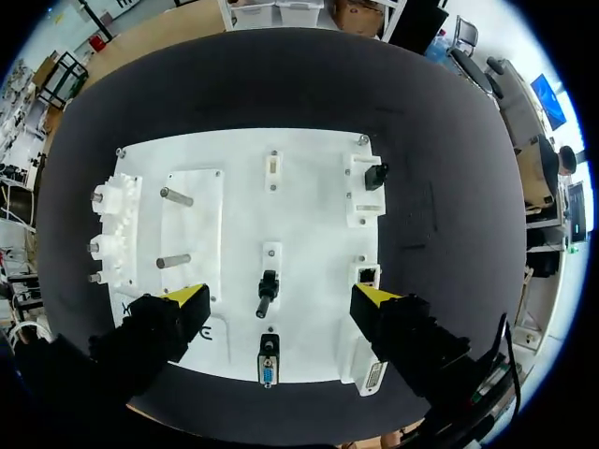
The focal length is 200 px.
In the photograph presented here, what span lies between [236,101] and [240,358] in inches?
10.58

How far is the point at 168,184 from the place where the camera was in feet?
0.536

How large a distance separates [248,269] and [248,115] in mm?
153

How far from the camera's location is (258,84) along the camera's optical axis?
19.0 centimetres

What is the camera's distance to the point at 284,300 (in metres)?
0.160

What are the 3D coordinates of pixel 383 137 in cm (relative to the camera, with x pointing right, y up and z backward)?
(10.3, 8.9, -18.5)

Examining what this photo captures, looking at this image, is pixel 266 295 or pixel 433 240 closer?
pixel 266 295

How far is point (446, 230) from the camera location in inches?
6.92

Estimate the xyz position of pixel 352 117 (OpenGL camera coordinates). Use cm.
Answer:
(6.9, 10.9, -18.6)

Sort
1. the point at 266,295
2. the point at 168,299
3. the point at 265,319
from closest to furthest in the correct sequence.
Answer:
the point at 168,299 → the point at 266,295 → the point at 265,319

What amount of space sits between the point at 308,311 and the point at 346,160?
13.5 cm

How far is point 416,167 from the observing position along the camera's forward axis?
182 mm

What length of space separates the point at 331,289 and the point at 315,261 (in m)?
0.029

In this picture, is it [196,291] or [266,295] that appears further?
[266,295]

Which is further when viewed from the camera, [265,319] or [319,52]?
[319,52]

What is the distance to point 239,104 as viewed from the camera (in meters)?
0.186

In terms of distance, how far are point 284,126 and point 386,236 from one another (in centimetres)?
14.7

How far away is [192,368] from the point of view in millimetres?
149

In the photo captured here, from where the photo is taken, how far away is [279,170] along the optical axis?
15.8 centimetres

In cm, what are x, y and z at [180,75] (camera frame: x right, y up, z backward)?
(-15.2, 20.1, -19.2)

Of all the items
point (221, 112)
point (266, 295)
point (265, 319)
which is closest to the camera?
point (266, 295)

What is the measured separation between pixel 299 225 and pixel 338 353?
131 millimetres

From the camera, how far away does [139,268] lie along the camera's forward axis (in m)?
0.158
